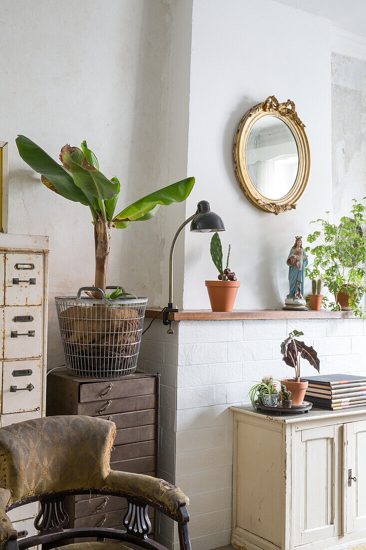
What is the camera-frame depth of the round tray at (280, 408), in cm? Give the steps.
Edge pixels: (255, 408), (311, 408)
Physical span across the view ~ 27.9 cm
Apparent span = 311 - 255 = 56 px
Focal length ~ 510 px
Depth = focal length * physical span / apparent span = 510 * 27.9 / 56 = 254.1 cm
